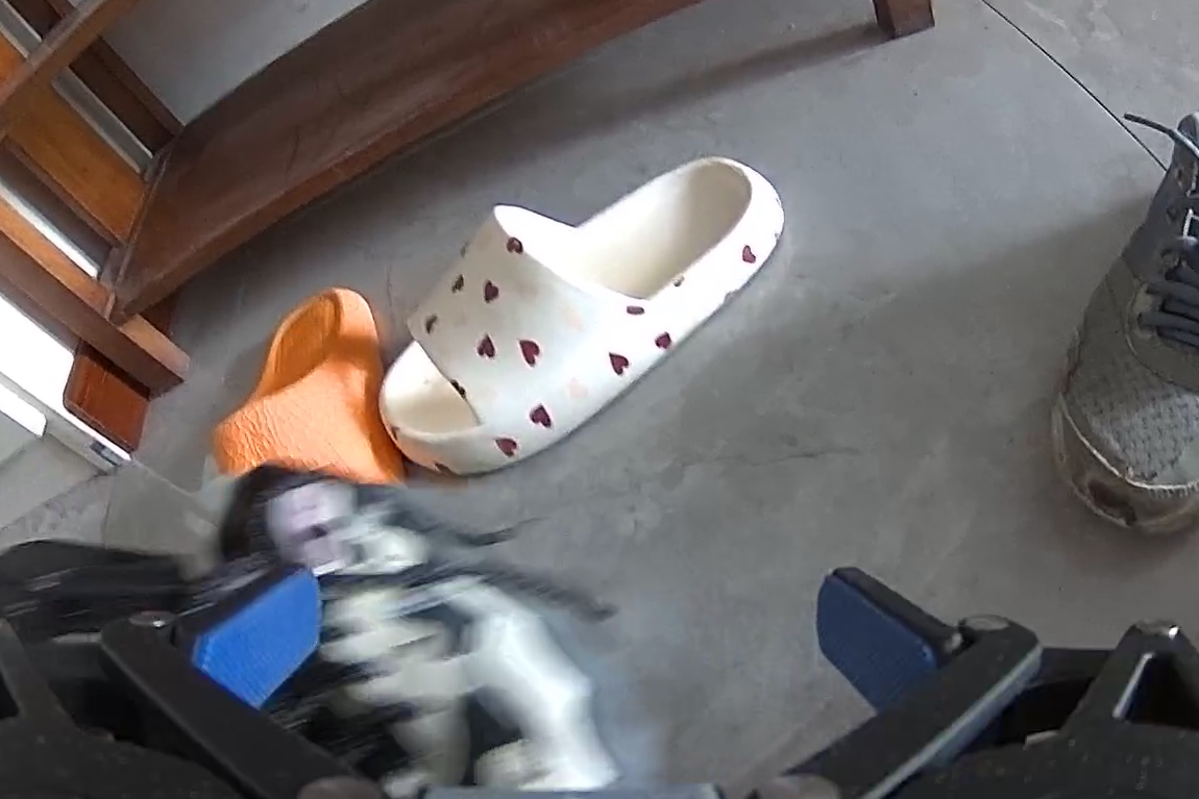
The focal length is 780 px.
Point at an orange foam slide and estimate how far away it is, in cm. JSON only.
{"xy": [310, 414], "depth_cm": 42.2}
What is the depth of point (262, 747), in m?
0.063
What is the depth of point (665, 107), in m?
0.520
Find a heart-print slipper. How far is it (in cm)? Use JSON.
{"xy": [546, 320], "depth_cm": 37.3}
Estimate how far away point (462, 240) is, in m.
0.540
